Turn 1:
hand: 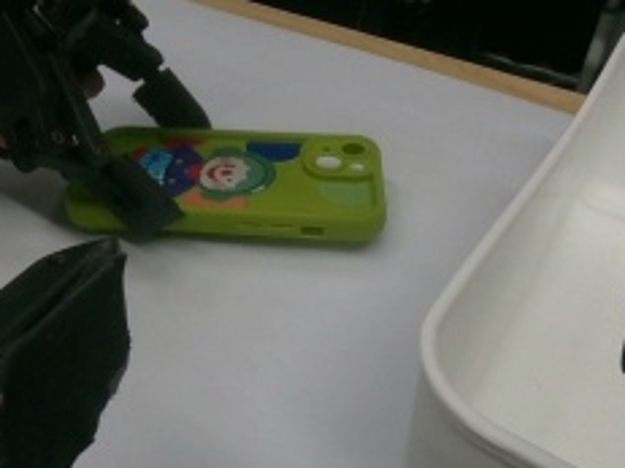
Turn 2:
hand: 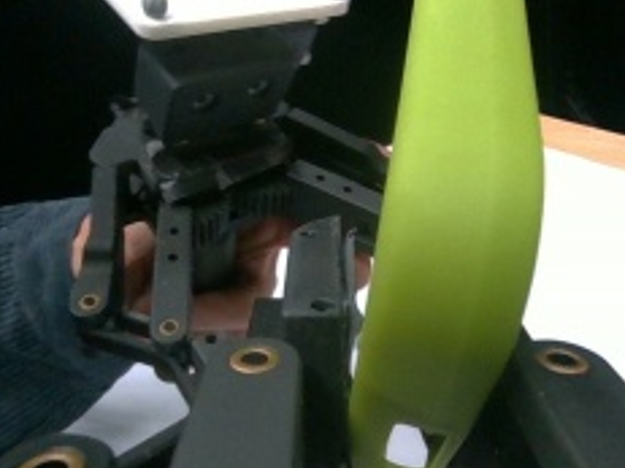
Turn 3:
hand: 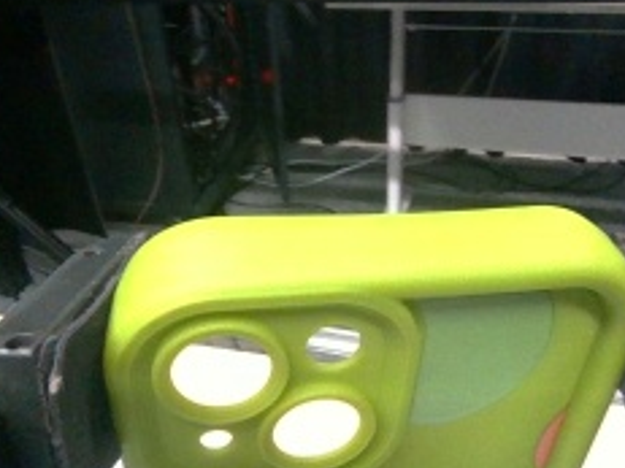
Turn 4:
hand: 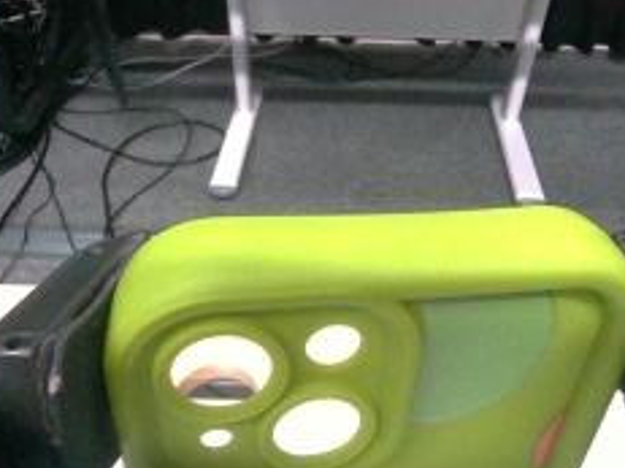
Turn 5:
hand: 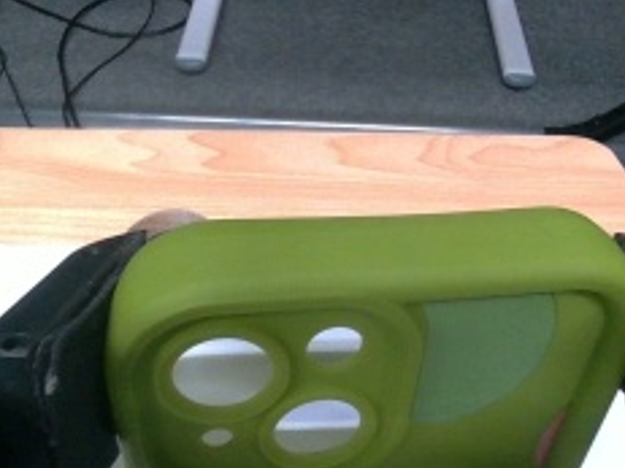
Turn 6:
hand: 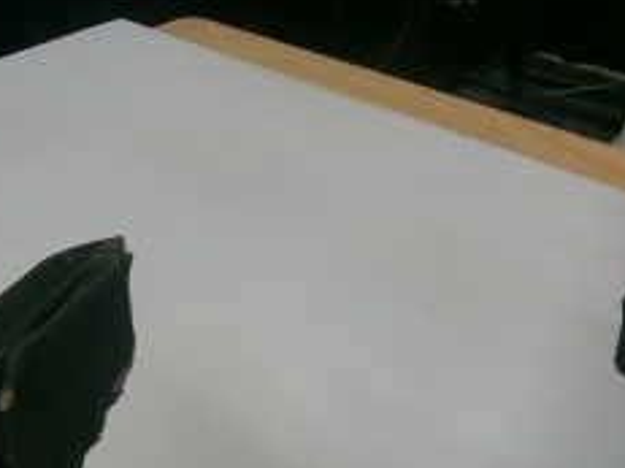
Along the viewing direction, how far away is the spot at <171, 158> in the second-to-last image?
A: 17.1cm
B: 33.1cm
B
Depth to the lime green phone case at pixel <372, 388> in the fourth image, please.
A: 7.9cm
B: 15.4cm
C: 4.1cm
A
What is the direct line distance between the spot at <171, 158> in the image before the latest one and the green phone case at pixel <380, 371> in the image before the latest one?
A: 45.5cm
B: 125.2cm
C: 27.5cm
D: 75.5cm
C
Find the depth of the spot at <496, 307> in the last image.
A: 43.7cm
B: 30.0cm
B
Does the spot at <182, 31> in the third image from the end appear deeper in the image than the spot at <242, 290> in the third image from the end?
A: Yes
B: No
A
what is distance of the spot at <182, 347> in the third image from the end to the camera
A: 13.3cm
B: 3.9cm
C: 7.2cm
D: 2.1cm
C
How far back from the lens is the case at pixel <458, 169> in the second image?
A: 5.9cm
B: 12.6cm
A
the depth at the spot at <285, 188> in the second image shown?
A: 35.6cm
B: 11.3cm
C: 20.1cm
C
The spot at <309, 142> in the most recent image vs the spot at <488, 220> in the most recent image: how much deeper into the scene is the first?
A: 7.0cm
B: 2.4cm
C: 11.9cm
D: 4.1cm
A
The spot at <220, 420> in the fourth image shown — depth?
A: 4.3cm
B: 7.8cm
B
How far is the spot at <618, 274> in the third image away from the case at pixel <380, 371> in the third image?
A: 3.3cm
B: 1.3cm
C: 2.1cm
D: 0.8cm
A
